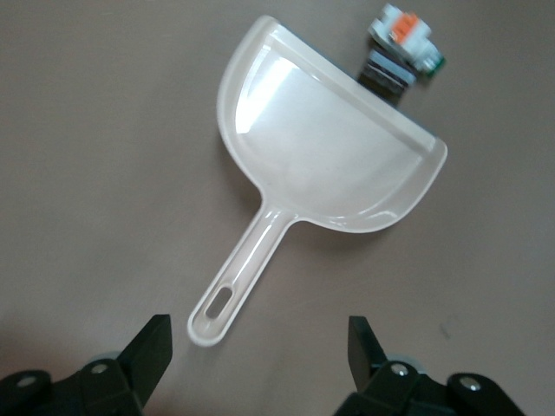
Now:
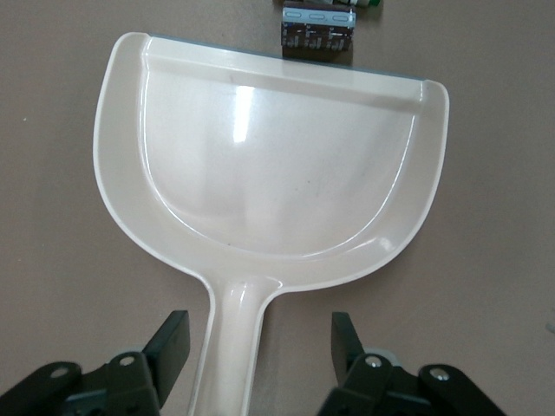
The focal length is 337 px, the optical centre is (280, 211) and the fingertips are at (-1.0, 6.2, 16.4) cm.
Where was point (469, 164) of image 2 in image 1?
[442, 203]
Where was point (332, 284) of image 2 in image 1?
[332, 228]
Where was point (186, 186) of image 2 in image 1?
[258, 133]
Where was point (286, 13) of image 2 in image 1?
[373, 54]
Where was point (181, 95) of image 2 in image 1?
[282, 72]
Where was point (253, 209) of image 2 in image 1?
[294, 168]
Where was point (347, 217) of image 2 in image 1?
[351, 200]
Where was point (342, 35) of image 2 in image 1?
[401, 86]
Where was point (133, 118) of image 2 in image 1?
[245, 71]
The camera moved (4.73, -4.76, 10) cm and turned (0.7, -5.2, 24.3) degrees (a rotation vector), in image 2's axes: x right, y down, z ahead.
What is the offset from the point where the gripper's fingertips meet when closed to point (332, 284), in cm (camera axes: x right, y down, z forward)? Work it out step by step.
In image 1: (332, 228)
Lens distortion: small
With the camera's turn undone = (332, 228) rotated by (-0.7, 5.2, -24.3) degrees = (366, 203)
Disparity in y = 203 - 284 = -81 px
Pixels from centre = 203 - 211 = -8 px
Depth = (focal length * move down - pixels from centre * move ahead) / disparity = (337 * (-4.76) - (-8) * 10) / (-81) = (-1604.12 - (-80)) / (-81) = -1524.12 / (-81) = 18.8 cm
Right of the camera = (x - centre x) * depth / focal length = (332 - 280) * 18.8 / 337 = 2.9 cm
Down from the camera = (y - centre y) * depth / focal length = (284 - 211) * 18.8 / 337 = 4.1 cm
Offset = (right, down, depth) - fingertips = (2.9, 4.1, 18.8) - (-1.0, 6.2, 16.4) = (3.9, -2.1, 2.4) cm
If I closed now, would that point be between the fingertips? no
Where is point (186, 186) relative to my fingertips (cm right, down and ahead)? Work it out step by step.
In image 1: (258, 133)
Lens distortion: small
With the camera's turn undone = (258, 133) rotated by (-0.7, 5.2, -24.3) degrees = (259, 147)
Disparity in x = 259 - 186 = 73 px
Pixels from centre = 259 - 280 = -21 px
Depth = (focal length * move right - pixels from centre * move ahead) / disparity = (337 * 4.73 - (-21) * 10) / 73 = (1594.01 - (-210)) / 73 = 1804.01 / 73 = 24.7 cm
Right of the camera = (x - centre x) * depth / focal length = (186 - 280) * 24.7 / 337 = -6.9 cm
Down from the camera = (y - centre y) * depth / focal length = (186 - 211) * 24.7 / 337 = -1.8 cm
Offset = (right, down, depth) - fingertips = (-6.9, -1.8, 24.7) - (-1.0, 6.2, 16.4) = (-5.9, -8.0, 8.3) cm
If I closed now, would that point be between the fingertips? no
